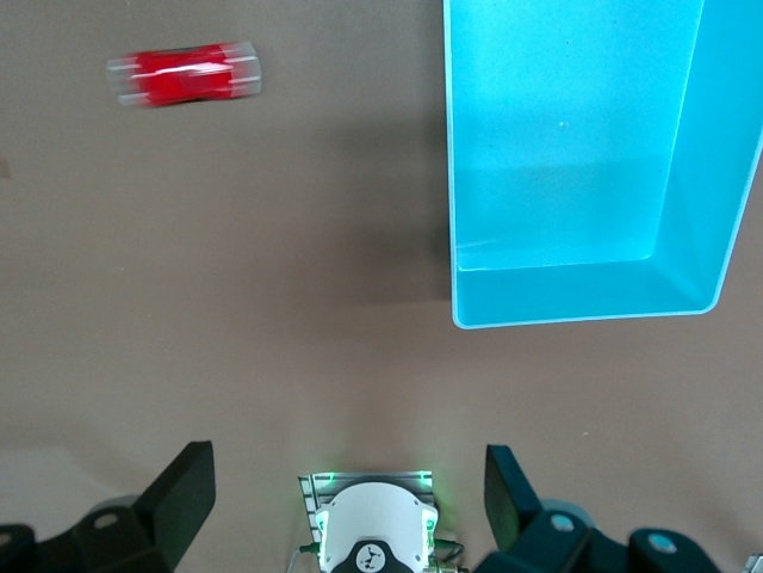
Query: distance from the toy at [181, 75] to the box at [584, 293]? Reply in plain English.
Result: The real-world distance between the toy and the box is approximately 445mm.
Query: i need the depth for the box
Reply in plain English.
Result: The scene depth at the box is 469mm.
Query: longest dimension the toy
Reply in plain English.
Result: In the real world, the longest dimension of the toy is about 146mm.
